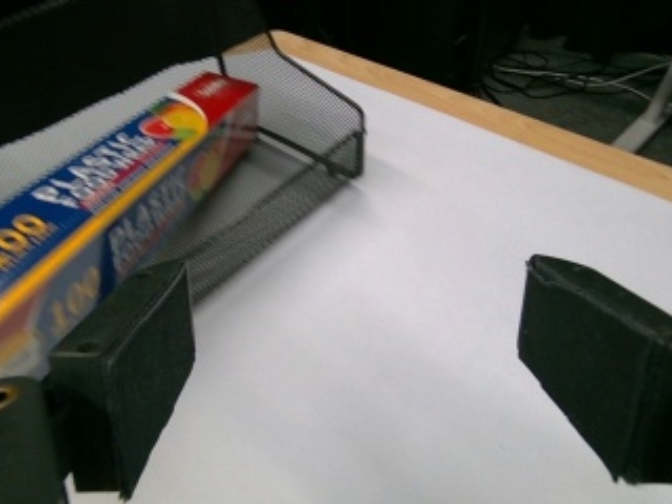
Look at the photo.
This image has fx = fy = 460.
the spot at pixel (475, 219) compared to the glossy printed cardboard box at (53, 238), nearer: the glossy printed cardboard box at (53, 238)
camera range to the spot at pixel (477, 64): 70 inches
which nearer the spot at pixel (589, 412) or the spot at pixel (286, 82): the spot at pixel (589, 412)
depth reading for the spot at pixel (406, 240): 14 inches
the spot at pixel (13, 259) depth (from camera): 8 inches
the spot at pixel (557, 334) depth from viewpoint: 3 inches
